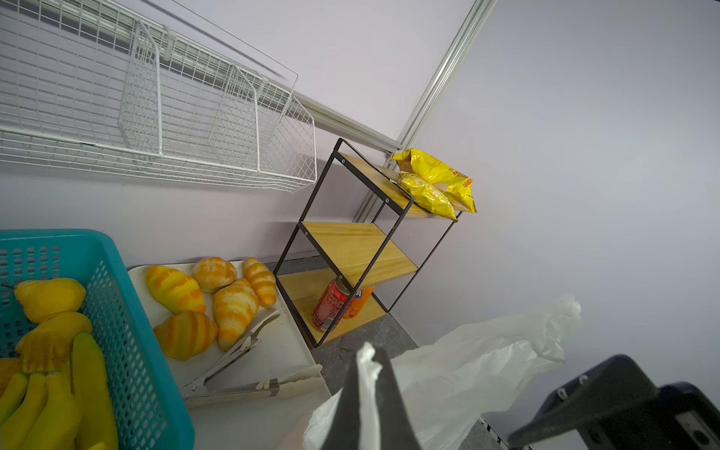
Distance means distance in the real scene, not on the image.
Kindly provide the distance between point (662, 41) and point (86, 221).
1.099 m
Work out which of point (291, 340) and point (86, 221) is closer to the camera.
point (86, 221)
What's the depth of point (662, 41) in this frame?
0.511 m
